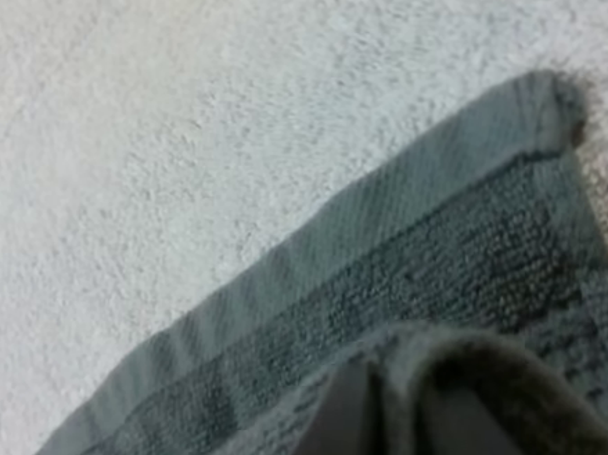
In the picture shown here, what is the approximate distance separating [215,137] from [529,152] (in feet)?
0.311

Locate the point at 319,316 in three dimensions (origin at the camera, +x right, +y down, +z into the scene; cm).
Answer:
(0.4, 2.3, 21.4)

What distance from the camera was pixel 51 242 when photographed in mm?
307

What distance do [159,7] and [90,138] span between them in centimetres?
5.5

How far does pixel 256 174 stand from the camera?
0.721 ft

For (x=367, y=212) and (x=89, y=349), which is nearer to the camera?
(x=367, y=212)

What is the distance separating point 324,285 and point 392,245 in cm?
2.5

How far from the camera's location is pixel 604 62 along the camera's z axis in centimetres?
15.0

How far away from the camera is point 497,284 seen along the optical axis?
0.570 feet

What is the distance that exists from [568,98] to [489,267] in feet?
0.128

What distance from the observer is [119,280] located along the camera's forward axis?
0.901 ft

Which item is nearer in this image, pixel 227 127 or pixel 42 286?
pixel 227 127

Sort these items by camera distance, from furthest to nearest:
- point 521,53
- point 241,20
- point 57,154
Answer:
point 57,154 → point 241,20 → point 521,53

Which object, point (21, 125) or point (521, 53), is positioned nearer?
point (521, 53)

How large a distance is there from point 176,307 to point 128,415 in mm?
49

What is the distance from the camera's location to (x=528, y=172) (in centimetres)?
16.9

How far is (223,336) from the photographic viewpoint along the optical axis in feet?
0.799

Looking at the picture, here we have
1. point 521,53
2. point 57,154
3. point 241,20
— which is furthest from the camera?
point 57,154

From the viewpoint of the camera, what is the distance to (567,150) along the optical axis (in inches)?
6.28

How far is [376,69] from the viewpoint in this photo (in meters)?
0.190

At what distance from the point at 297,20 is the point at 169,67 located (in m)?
0.051

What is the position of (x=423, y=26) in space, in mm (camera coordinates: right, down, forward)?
(26, -43, 181)

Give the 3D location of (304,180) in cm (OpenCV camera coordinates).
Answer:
(0.0, -1.2, 20.8)
